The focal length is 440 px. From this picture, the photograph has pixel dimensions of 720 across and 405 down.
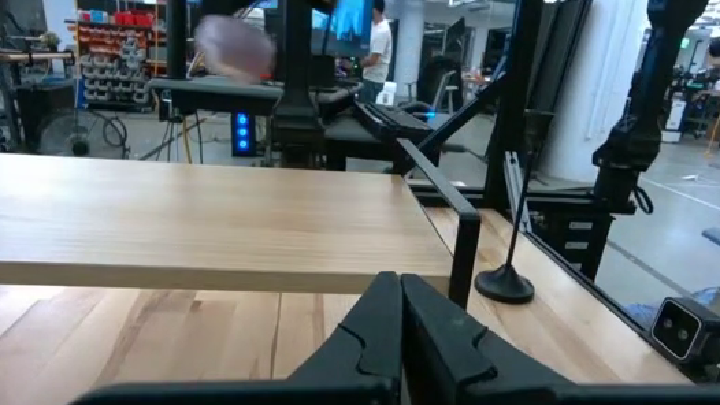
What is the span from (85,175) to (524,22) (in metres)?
0.592

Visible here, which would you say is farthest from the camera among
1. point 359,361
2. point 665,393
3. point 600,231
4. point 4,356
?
point 600,231

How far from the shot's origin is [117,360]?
0.995ft

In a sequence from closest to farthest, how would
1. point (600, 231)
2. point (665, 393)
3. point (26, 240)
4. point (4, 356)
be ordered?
point (665, 393) < point (26, 240) < point (4, 356) < point (600, 231)

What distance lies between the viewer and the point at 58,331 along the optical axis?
1.067 ft

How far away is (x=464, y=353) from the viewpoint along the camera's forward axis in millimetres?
66

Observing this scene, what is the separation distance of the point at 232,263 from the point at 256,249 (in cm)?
1.8

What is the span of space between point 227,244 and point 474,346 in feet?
0.607

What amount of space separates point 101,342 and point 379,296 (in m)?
0.310

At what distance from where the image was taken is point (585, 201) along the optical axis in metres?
0.850

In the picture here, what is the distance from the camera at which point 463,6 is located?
3082mm

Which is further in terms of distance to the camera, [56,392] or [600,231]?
[600,231]

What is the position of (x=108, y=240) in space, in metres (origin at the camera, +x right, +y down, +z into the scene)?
(-0.128, 0.019, 0.225)

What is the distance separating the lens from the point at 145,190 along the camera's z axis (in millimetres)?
302

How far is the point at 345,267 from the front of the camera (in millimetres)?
214

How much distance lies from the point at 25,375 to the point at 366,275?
0.249 m

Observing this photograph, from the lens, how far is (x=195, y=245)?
227 mm

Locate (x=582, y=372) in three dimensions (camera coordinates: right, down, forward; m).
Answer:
(0.165, 0.126, 0.322)

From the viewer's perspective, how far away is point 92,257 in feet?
0.673

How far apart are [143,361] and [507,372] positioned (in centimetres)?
31.1

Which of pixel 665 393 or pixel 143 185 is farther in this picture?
pixel 143 185

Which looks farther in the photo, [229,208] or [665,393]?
[229,208]

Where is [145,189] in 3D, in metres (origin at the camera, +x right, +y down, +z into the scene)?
(-0.148, -0.009, 0.305)
